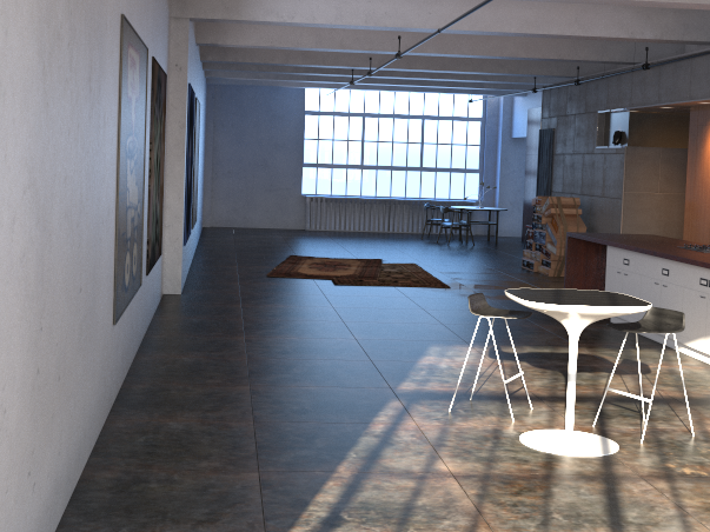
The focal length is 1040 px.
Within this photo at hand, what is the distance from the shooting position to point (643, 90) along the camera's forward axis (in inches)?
608

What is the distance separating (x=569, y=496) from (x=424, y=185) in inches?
836

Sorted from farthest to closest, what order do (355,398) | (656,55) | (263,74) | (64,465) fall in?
1. (263,74)
2. (656,55)
3. (355,398)
4. (64,465)

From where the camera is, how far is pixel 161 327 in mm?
10573

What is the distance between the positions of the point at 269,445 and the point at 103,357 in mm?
1191

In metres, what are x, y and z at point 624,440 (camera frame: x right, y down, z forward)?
(1.76, 1.14, 6.96)

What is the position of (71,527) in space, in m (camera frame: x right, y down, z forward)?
(-1.33, 1.22, 4.89)

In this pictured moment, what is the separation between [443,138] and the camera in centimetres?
2663

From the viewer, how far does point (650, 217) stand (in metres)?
16.3

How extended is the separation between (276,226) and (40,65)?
22.2 metres

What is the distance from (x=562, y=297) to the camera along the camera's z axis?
6710mm

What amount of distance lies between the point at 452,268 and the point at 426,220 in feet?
22.4

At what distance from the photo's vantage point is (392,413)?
24.3 ft

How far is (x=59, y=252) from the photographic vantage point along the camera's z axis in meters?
4.64

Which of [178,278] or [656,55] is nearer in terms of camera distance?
[178,278]

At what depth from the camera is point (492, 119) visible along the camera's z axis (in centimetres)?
2662

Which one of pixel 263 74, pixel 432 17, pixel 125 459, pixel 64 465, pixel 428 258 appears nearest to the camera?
pixel 64 465

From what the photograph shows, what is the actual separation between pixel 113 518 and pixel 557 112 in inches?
618

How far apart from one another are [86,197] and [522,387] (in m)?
4.27

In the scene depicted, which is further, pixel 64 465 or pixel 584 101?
pixel 584 101

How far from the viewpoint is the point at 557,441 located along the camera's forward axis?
683 cm

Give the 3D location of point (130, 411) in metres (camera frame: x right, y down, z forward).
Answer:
(-1.54, 0.99, 7.12)

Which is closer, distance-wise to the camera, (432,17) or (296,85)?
(432,17)
